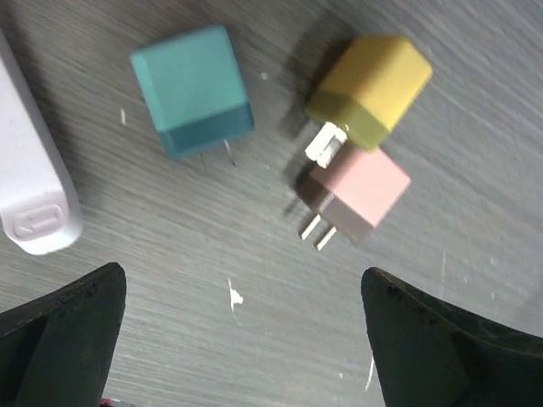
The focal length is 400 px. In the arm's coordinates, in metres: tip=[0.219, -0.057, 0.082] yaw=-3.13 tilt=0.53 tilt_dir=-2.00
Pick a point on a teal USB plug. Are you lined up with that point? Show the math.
Teal USB plug: pixel (188, 74)
Where the gripper would land: (212, 206)
Offset right in the picture ~ -0.012 m
Offset up in the picture ~ 0.068 m
Picture right, in the arm's axes = (cos(yaw), sin(yaw)) = (cos(-3.13), sin(-3.13)) = (-1.000, -0.012)
Picture up, in the arm's axes = (-sin(yaw), cos(yaw)) = (0.012, -1.000)
Move = offset right * picture right + offset up * picture up = -0.012 * (-1.000, -0.012) + 0.068 * (0.012, -1.000) = (0.013, -0.068) m
Target = tip + move = (0.219, -0.057) + (0.013, -0.068) = (0.232, -0.125) m
Distance to move = sqrt(0.013**2 + (-0.068)**2) = 0.069 m
Lined up (within 0.02 m)? 0.069 >= 0.02, so no
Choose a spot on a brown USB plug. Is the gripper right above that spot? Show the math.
Brown USB plug: pixel (351, 192)
Where the gripper would land: (212, 206)
Offset right in the picture ~ 0.066 m
Offset up in the picture ~ 0.012 m
Picture right, in the arm's axes = (cos(yaw), sin(yaw)) = (cos(-3.13), sin(-3.13)) = (-1.000, -0.012)
Picture up, in the arm's axes = (-sin(yaw), cos(yaw)) = (0.012, -1.000)
Move = offset right * picture right + offset up * picture up = 0.066 * (-1.000, -0.012) + 0.012 * (0.012, -1.000) = (-0.066, -0.013) m
Target = tip + move = (0.219, -0.057) + (-0.066, -0.013) = (0.153, -0.070) m
Distance to move = sqrt((-0.066)**2 + (-0.013)**2) = 0.067 m
Lined up (within 0.02 m)? 0.067 >= 0.02, so no
